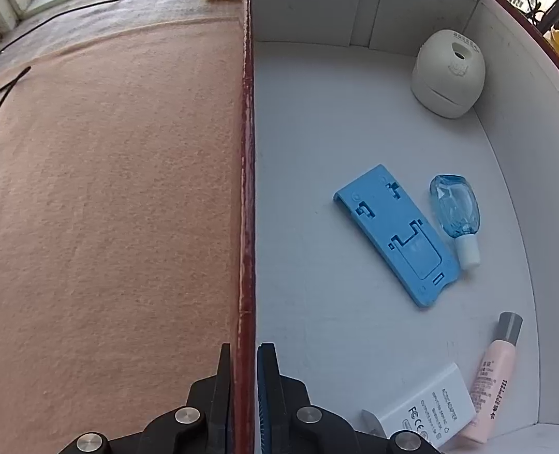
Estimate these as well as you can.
Can you tell how far the surface at [49, 290] is from the camera?
A) 1in B) 2in C) 3in D) 6in
D
Can you tell how far the surface at [388, 88] is from the camera?
A) 5in B) 9in
B
Can you tell how far the surface at [503, 243] is from the camera?
A) 4in B) 12in C) 7in
C
Can you tell how far the surface at [426, 445] is from the camera? Roughly is fine.
2in.
Can you tell how far the surface at [103, 386] is from the camera?
A) 5in B) 11in C) 17in D) 8in
A
